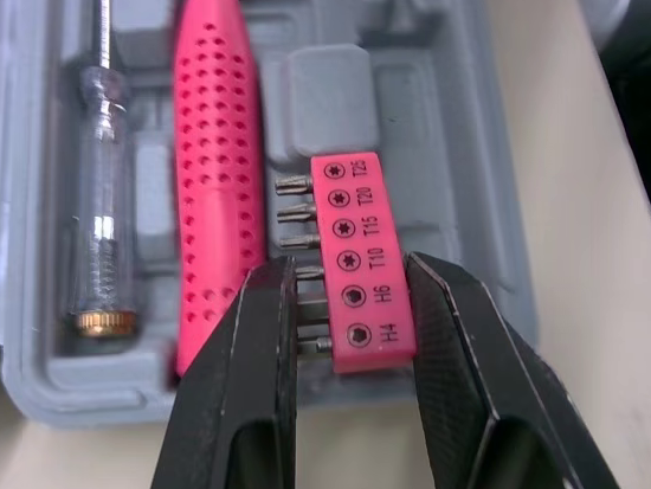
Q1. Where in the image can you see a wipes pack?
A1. No wipes pack in view, so I can't say.

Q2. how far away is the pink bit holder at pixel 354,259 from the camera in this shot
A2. 3.7in

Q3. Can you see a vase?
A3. nope

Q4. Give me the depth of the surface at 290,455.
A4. 2.5in

